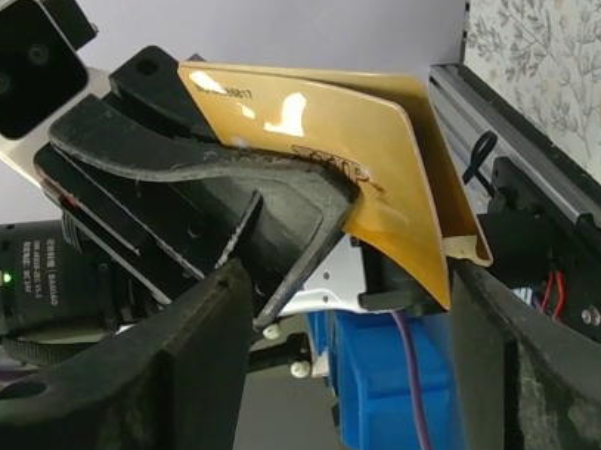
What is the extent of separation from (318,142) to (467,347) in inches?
2.47

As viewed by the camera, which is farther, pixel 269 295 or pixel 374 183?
pixel 269 295

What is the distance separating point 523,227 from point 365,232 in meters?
0.343

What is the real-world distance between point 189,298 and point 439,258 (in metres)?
0.062

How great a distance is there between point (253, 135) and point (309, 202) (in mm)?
25

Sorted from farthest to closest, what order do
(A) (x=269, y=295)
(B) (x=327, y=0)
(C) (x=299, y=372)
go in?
(C) (x=299, y=372)
(B) (x=327, y=0)
(A) (x=269, y=295)

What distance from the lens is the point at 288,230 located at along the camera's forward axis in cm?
18.5

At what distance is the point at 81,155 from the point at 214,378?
13.3 cm

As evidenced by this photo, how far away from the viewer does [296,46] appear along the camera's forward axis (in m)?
0.699

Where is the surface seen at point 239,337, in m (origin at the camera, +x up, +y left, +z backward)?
(-0.022, 0.011, -0.126)

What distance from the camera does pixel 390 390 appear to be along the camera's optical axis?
767 mm

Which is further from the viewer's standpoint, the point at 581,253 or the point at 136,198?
the point at 581,253

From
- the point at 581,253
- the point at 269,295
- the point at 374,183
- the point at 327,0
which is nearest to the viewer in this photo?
the point at 374,183

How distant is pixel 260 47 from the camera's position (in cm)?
69.5

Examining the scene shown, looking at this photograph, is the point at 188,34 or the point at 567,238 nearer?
the point at 567,238

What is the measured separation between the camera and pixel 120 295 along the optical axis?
298mm

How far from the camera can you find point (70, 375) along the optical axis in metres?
0.086

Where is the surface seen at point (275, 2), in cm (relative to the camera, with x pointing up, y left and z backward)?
(23.7, 2.6, -67.0)

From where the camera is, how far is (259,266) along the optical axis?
209 millimetres

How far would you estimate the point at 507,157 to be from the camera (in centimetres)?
54.6

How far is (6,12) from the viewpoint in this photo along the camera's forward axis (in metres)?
0.231

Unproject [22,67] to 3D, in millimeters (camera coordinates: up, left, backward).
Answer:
(58, 102, -240)

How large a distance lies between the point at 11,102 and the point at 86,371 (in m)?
0.183
